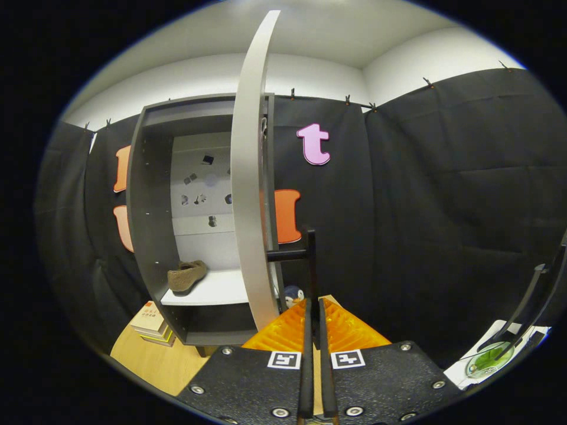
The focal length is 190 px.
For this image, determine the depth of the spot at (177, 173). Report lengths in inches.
Its depth is about 26.1 in.

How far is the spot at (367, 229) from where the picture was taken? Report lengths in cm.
It's roughly 117.4 cm from the lens.

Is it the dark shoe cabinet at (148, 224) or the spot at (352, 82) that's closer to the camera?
Should be the dark shoe cabinet at (148, 224).

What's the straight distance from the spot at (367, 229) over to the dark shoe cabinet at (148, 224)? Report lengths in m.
1.185 m

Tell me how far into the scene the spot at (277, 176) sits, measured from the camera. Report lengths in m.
Approximately 1.071 m.

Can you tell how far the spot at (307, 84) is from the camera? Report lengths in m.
Roughly 1.149 m.

